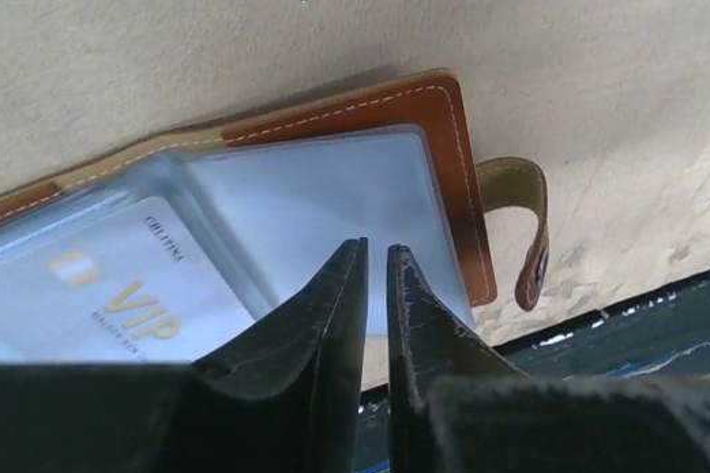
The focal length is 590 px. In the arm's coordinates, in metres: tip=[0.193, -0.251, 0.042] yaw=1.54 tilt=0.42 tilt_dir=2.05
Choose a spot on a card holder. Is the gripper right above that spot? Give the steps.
Card holder: at (192, 165)
Going straight down, the gripper lands at: (364, 226)
Error right in the image ≈ -0.039 m
Error up in the image ≈ 0.022 m
Image right, in the arm's axes = (cos(yaw), sin(yaw)) = (cos(1.54), sin(1.54)) = (0.031, 1.000)
Image up, in the arm's axes = (-sin(yaw), cos(yaw)) = (-1.000, 0.031)
Move = error right · image right + error up · image up = -0.039 · (0.031, 1.000) + 0.022 · (-1.000, 0.031) = (-0.023, -0.038) m
Target = tip + move = (0.193, -0.251) + (-0.023, -0.038) = (0.170, -0.289) m
Length of the move = √((-0.023)² + (-0.038)²) = 0.044 m
Lined up (within 0.02 m)? 0.044 ≥ 0.02, so no
